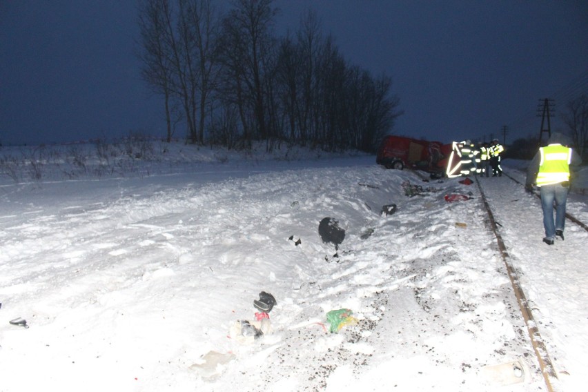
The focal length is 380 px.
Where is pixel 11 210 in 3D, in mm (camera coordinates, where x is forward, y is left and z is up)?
(7723, 5750, -302)

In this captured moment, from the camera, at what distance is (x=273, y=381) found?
11.3ft

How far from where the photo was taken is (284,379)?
11.3 feet

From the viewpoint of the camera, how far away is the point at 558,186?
22.1 feet

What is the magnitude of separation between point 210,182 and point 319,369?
1005 centimetres

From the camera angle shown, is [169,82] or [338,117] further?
[338,117]

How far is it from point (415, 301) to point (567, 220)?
5.71 meters

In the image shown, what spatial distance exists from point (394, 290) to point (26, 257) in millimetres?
5174

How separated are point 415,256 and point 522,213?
4.71 meters

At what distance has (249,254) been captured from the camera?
609 cm

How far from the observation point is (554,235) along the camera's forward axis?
6.55m

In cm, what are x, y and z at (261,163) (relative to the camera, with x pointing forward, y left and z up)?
(2502, 212, 216)

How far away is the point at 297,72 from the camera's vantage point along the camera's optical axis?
136ft

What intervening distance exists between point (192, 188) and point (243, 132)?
70.4 ft

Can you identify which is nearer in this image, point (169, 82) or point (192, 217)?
point (192, 217)

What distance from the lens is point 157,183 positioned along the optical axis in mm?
12039

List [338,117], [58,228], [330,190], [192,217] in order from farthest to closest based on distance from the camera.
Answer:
[338,117] > [330,190] > [192,217] > [58,228]

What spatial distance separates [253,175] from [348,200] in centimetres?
620

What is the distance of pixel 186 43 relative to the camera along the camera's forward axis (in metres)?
28.4

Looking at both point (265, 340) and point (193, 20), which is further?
point (193, 20)

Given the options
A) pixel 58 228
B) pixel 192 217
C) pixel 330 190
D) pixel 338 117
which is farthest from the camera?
pixel 338 117

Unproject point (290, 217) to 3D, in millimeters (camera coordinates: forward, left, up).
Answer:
(8156, 67, -452)

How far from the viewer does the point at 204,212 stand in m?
8.26
